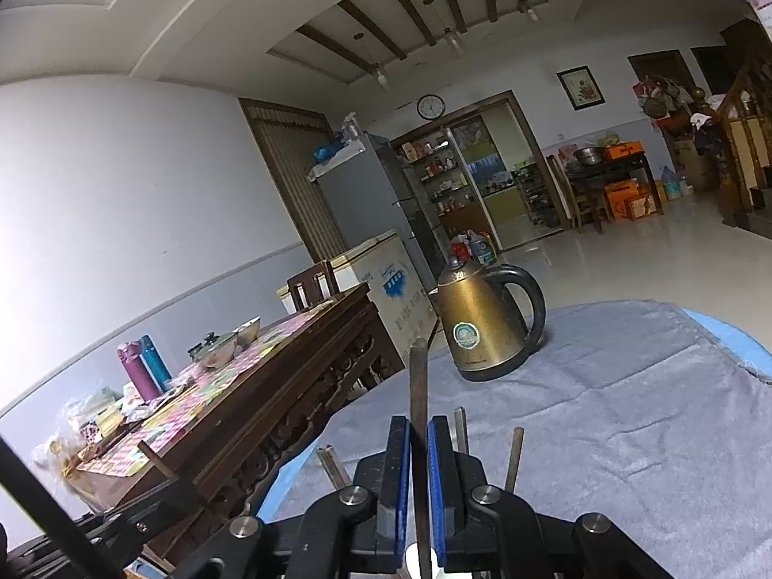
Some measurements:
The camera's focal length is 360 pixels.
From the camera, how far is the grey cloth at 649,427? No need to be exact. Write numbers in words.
three hundred sixty-three millimetres
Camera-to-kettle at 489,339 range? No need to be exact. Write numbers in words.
six hundred thirty-eight millimetres
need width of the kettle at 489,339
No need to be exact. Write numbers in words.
one hundred ninety-six millimetres
